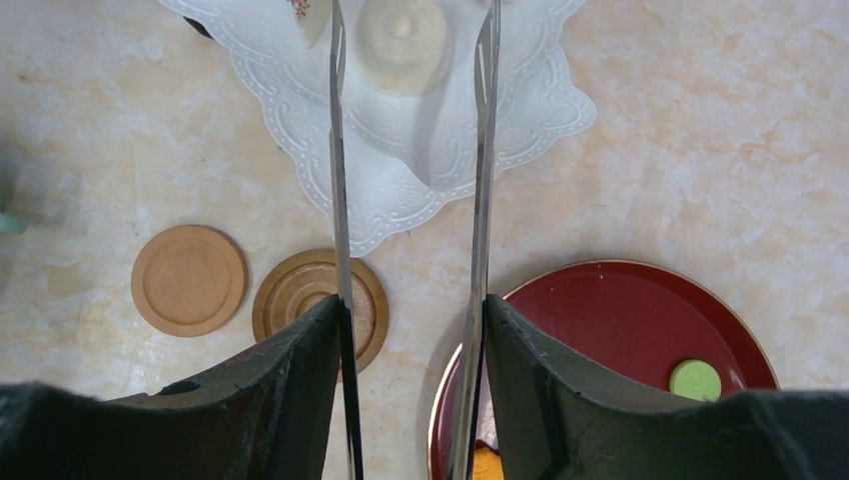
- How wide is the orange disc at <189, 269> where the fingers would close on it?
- 9.0 cm.
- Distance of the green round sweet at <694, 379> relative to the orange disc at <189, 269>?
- 43.5 cm.
